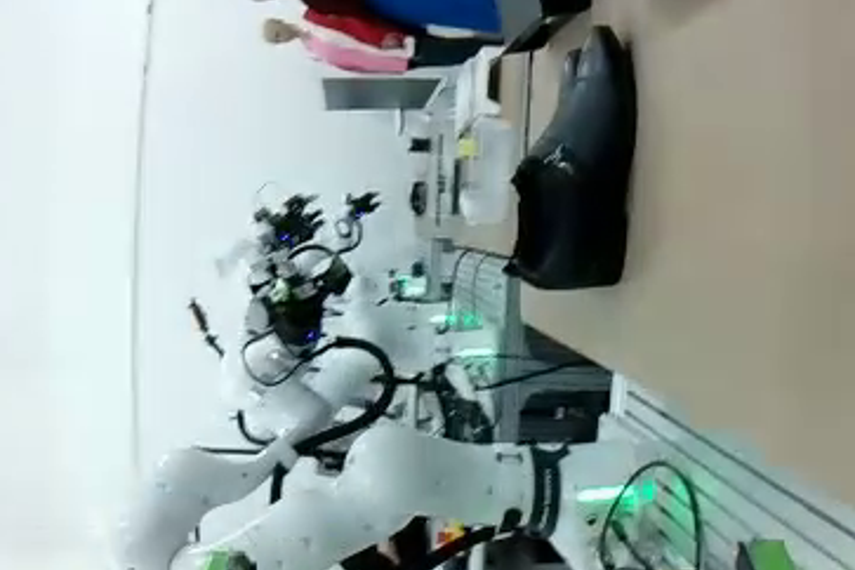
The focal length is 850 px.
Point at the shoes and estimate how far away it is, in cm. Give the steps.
Location: (580, 175)
Opposite edges: (528, 154), (631, 163)
Apparent size = sqrt((631 - 528)**2 + (163 - 154)**2) = 103 px
Actual size ~ 10.3 cm
Distance from the camera = focal length * actual size / apparent size = 850 * 10.3 / 103 = 85.0 cm
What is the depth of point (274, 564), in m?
1.025
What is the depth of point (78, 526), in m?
4.873
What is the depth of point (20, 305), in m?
4.784
